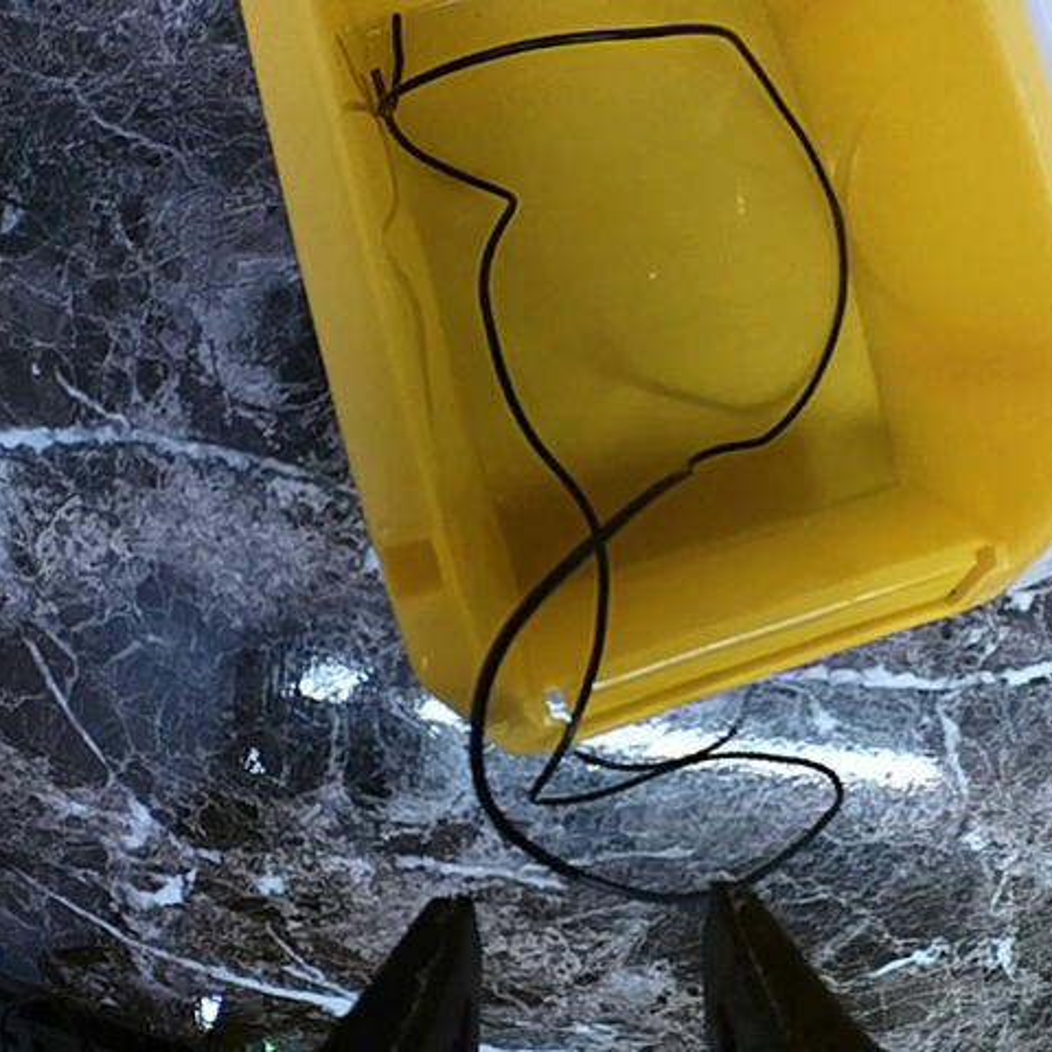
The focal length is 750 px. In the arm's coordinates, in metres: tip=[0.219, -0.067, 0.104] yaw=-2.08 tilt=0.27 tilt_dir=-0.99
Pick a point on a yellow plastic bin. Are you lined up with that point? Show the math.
Yellow plastic bin: at (669, 272)
Where the gripper would land: (559, 767)
Gap right in the image ~ 0.031 m
Gap up in the image ~ 0.096 m
Image right, in the arm's axes = (cos(yaw), sin(yaw)) = (cos(-2.08), sin(-2.08)) = (-0.487, -0.873)
Image up, in the arm's axes = (-sin(yaw), cos(yaw)) = (0.873, -0.487)
Move = gap right * image right + gap up * image up = 0.031 * (-0.487, -0.873) + 0.096 * (0.873, -0.487) = (0.069, -0.074) m
Goal = tip + move = (0.219, -0.067) + (0.069, -0.074) = (0.288, -0.141) m
Distance to move = sqrt(0.069**2 + (-0.074)**2) = 0.101 m
Lined up (within 0.02 m)? 0.101 >= 0.02, so no
